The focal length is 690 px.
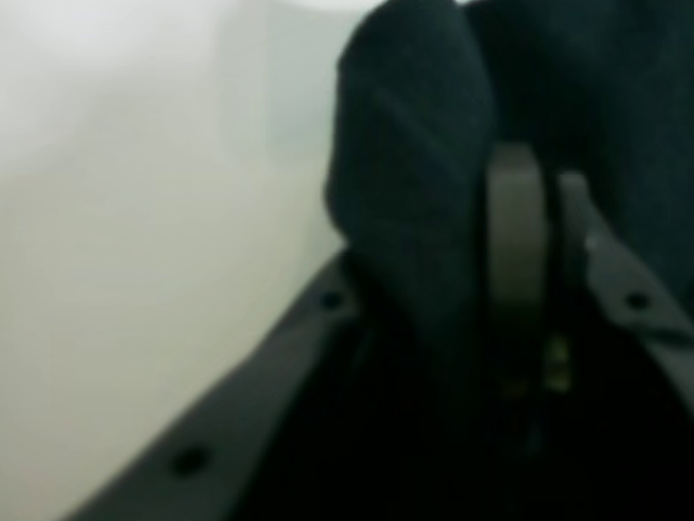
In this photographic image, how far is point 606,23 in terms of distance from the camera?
127 mm

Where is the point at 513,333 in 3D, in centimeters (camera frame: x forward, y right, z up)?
(10.0, 2.5, -1.1)

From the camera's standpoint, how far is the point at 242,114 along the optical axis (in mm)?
131

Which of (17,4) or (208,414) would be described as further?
(17,4)

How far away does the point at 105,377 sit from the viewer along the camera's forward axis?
0.134 m

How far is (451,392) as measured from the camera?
101mm

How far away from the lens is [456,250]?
10.0 cm

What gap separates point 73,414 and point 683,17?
0.449 ft

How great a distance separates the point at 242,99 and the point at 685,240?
91 mm

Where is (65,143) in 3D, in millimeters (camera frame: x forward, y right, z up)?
(132, -47, 21)

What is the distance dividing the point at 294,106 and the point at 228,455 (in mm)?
76

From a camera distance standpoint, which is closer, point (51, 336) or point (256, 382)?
point (256, 382)

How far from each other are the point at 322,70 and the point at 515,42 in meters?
0.037

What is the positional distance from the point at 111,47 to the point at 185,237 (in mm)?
36

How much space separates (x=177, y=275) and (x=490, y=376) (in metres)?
0.060

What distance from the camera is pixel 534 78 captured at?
0.128 m

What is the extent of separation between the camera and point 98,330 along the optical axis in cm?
13.4

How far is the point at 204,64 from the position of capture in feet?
0.429

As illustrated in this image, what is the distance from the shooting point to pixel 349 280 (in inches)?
4.08

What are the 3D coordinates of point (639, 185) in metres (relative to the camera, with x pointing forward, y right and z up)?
(0.130, 0.058, 0.015)

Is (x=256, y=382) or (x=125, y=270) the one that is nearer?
(x=256, y=382)
